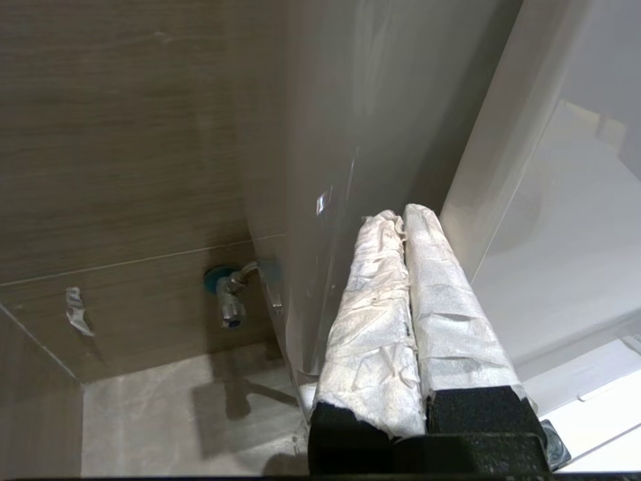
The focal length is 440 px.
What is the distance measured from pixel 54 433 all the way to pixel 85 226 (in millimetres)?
301

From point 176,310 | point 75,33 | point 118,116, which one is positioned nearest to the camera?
point 75,33

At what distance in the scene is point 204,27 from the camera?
1.142 feet

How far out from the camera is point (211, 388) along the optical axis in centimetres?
70.7

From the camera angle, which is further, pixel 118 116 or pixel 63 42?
pixel 118 116

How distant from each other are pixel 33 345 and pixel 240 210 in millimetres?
323

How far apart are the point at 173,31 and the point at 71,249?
27.0 cm

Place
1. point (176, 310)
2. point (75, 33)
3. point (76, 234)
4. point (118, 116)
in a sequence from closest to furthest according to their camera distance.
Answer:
point (75, 33) < point (118, 116) < point (76, 234) < point (176, 310)

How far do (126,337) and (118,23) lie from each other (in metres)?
0.445

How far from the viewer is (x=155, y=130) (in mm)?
405

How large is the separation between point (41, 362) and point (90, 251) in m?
0.202

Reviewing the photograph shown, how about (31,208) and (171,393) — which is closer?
(31,208)

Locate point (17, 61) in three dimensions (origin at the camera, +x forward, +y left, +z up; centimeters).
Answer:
(33.6, 22.0, 13.0)

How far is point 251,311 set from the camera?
67.5 cm

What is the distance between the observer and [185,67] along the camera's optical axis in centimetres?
36.9

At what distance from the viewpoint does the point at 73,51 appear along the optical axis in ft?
1.112

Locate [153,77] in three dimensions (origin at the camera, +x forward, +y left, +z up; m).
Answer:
(0.368, 0.136, 0.134)

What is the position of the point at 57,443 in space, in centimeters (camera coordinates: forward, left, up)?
(57.9, 33.6, -26.2)

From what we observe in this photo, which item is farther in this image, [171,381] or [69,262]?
[171,381]

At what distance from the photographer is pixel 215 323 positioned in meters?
0.675

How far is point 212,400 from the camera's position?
0.695m

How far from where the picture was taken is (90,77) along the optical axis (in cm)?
35.7

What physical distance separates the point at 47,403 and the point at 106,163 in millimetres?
354
